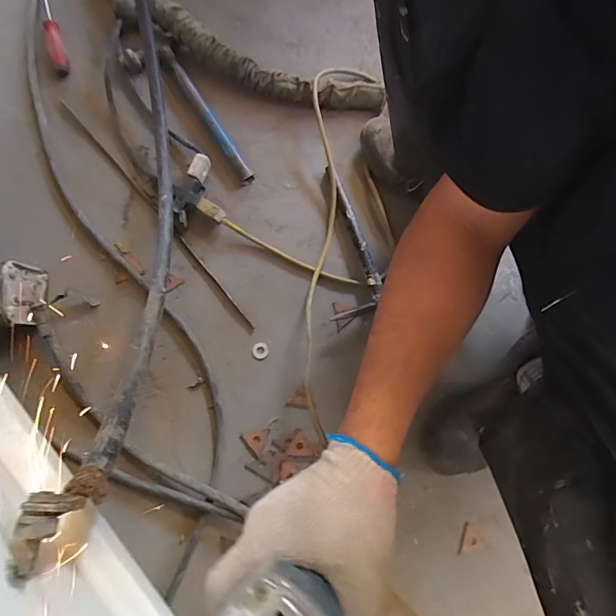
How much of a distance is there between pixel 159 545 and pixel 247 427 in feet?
0.62

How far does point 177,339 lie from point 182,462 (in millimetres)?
173

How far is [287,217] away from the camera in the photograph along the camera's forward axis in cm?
63.5

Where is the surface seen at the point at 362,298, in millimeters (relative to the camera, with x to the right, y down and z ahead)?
(82, -15, 620)

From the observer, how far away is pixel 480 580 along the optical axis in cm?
55.9

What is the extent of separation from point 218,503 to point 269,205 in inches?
17.42

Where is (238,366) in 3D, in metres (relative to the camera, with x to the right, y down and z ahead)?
(-0.102, 0.086, 0.588)

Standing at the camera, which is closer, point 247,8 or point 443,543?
point 443,543

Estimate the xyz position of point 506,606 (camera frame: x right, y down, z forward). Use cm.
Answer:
(26.3, 39.8, 55.2)

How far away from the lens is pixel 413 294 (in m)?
0.30

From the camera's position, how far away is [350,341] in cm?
60.0

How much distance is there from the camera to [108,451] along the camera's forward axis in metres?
0.29

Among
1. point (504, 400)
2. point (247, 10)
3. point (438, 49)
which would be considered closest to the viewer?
point (438, 49)

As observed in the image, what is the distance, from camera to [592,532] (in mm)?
233

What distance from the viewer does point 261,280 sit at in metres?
0.61

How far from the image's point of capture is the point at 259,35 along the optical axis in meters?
0.80

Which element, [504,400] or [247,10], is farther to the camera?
[247,10]

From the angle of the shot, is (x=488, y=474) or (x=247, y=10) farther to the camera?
(x=247, y=10)

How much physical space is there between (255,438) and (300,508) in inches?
13.32

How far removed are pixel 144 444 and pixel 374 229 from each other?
46.0 cm

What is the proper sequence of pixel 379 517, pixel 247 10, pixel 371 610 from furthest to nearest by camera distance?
pixel 247 10, pixel 379 517, pixel 371 610

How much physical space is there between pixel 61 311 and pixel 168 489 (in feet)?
0.97

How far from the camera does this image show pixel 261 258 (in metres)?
0.62
